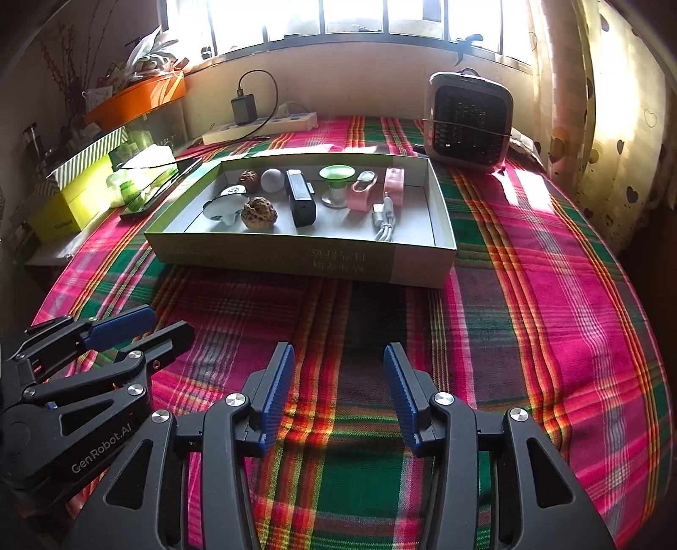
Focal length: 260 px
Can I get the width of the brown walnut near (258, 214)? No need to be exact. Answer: 29 mm
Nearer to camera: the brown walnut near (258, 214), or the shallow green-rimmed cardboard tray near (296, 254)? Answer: the shallow green-rimmed cardboard tray
